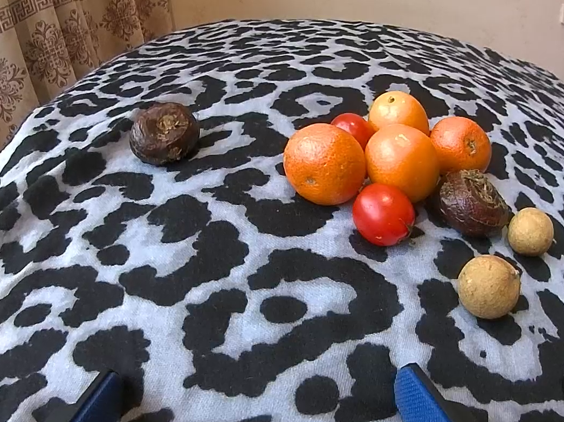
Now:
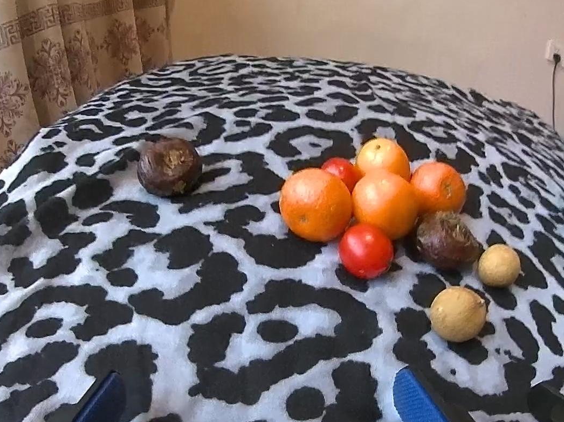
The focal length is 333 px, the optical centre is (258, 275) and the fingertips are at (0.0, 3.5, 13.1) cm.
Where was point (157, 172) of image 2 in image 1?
[150, 139]
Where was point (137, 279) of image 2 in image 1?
[129, 256]
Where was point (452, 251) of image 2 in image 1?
[480, 214]
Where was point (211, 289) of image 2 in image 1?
[209, 264]
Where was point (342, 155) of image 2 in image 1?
[353, 111]
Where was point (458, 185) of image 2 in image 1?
[483, 142]
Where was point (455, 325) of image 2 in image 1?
[486, 299]
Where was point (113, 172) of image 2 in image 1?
[105, 144]
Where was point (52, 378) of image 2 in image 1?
[41, 370]
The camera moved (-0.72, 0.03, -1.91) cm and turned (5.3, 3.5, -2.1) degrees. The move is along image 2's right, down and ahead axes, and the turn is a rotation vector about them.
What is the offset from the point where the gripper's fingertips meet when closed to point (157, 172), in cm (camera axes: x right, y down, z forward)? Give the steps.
Match in image 1: (150, 139)
Lens distortion: too large to triangulate
Depth by eye ≈ 19.6 cm
Right of the camera ≈ -6.3 cm
Down from the camera ≈ -6.5 cm
Offset = (right, down, depth) − fingertips = (-6.3, -6.5, 19.6) − (0.0, 3.5, 13.1) = (-6.3, -10.0, 6.5) cm
Would closing now pinch that exact spot? no
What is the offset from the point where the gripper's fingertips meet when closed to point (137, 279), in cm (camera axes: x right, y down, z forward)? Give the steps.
Match in image 1: (129, 256)
Lens distortion: small
With the camera's turn undone = (129, 256) rotated by (-5.3, -3.5, 2.1) degrees = (105, 282)
Shift in x = 105 − 137 = -32 px
Pixels from centre = 105 − 258 = -153 px
Depth = (focal length × move right − pixels from centre × move ahead) ÷ shift = (333 × (-0.72) − (-153) × (-1.91)) ÷ (-32) = (-239.76 − 292.23) ÷ (-32) = -531.99 ÷ (-32) = 16.6 cm
Right of the camera ≈ -6.3 cm
Down from the camera ≈ 0.2 cm
Offset = (right, down, depth) − fingertips = (-6.3, 0.2, 16.6) − (0.0, 3.5, 13.1) = (-6.3, -3.3, 3.5) cm
Would closing now pinch that exact spot? no
